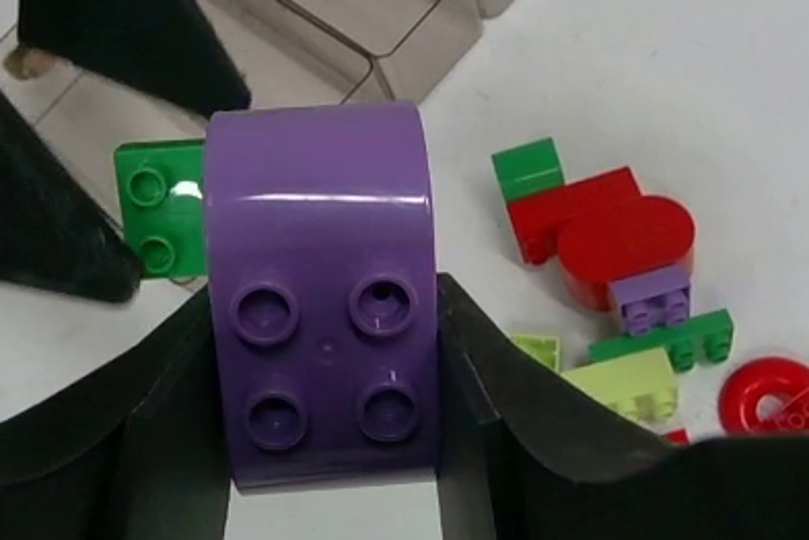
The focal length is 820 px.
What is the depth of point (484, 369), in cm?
9.6
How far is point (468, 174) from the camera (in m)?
0.458
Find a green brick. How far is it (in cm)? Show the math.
Pixel: (159, 176)
Opposite edges: (159, 143), (162, 277)
Apparent span = √((162 − 159)² + (277 − 143)²) = 134 px
Actual span ≈ 2.9 cm
Depth = focal length × actual span / apparent span = 820 × 2.9 / 134 = 17.7 cm
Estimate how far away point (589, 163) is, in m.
0.440
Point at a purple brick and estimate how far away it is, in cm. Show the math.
Pixel: (318, 192)
Opposite edges: (312, 110), (333, 476)
Apparent span = √((333 − 312)² + (476 − 110)²) = 367 px
Actual span ≈ 5.5 cm
Depth = focal length × actual span / apparent span = 820 × 5.5 / 367 = 12.3 cm
